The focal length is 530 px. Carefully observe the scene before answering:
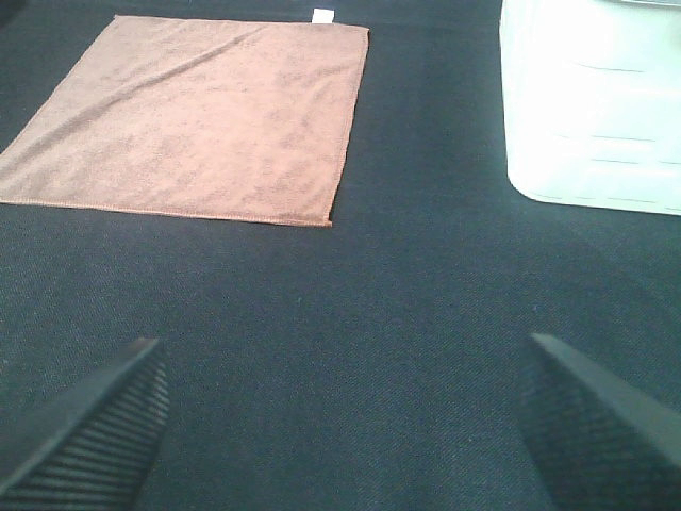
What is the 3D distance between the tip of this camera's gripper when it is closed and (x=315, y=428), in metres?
0.246

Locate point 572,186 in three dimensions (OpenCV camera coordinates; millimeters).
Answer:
(190, -41, 439)

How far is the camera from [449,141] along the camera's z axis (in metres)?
0.509

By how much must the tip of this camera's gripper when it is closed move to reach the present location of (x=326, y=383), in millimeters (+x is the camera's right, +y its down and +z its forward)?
(-10, 69, 245)

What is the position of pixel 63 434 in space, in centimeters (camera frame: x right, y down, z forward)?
(-4.1, 2.9, 7.9)

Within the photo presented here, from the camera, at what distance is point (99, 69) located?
0.589 meters

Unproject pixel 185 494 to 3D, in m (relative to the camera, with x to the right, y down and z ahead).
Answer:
(-0.094, 0.156, 0.326)

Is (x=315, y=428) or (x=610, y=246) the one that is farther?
(x=610, y=246)

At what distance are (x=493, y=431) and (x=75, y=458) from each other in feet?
1.018

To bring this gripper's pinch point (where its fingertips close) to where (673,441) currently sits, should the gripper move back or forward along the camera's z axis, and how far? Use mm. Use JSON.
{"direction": "back", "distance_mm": 44}

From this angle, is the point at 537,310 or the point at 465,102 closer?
the point at 537,310

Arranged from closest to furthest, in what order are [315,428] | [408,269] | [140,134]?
[315,428] < [408,269] < [140,134]

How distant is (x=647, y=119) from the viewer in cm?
37.6

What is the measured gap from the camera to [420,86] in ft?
1.836

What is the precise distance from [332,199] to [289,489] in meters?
0.236

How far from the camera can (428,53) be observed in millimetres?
594

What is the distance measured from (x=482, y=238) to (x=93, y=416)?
38.6 cm

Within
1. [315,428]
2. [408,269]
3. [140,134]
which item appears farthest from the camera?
[140,134]

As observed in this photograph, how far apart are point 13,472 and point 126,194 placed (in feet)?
1.446

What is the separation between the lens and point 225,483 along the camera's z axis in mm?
328

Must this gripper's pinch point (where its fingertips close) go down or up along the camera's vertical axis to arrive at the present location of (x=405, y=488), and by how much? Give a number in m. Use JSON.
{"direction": "down", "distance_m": 0.120}

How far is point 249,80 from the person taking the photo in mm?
573

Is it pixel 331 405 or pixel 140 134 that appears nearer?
pixel 331 405

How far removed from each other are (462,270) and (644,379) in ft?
0.462

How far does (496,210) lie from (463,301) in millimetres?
98

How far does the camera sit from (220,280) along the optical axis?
0.419 meters

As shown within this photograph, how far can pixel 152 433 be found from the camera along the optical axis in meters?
0.109
